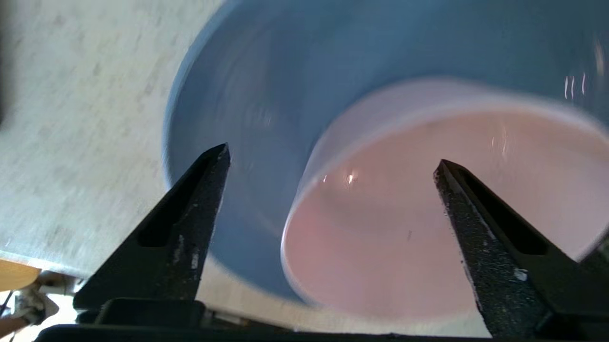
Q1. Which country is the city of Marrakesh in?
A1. Morocco

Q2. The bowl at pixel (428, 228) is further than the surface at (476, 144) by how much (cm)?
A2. 2.6

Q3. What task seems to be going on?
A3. The gripper seems to be handling or stacking a pink bowl and a blue one.

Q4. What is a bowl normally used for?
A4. Holding or serving food

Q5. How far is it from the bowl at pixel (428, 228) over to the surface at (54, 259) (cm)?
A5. 22.9

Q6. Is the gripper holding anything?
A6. No, its jaws are open with nothing clearly gripped between them.

